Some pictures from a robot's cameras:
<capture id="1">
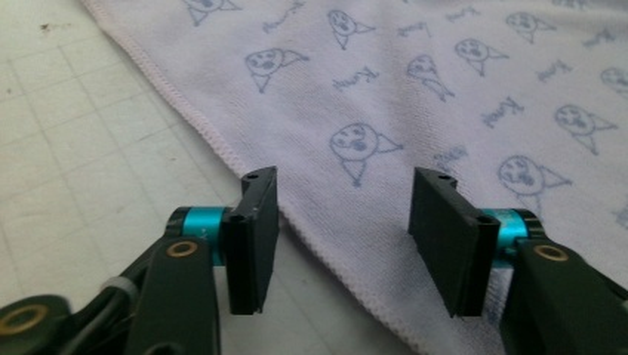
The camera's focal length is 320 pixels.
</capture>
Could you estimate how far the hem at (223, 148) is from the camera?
about 11.0 centimeters
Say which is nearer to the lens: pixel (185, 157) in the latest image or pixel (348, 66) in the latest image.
pixel (185, 157) in the latest image
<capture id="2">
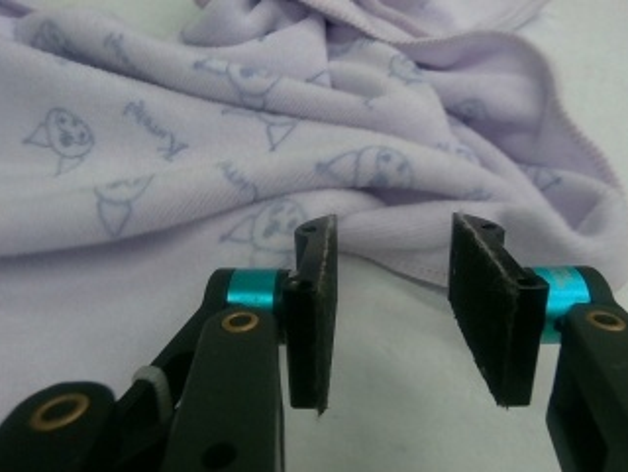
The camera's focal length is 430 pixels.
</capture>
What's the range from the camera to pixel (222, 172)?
about 13.1 centimeters
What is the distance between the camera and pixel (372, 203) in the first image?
about 10.0 centimeters
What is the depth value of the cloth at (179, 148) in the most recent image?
about 15.2 centimeters
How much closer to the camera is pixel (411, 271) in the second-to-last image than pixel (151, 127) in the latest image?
6.8 centimeters
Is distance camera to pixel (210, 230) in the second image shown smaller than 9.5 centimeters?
no
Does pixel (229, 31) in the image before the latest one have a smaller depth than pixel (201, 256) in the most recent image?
no
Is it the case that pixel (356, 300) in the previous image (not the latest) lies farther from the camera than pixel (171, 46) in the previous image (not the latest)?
no
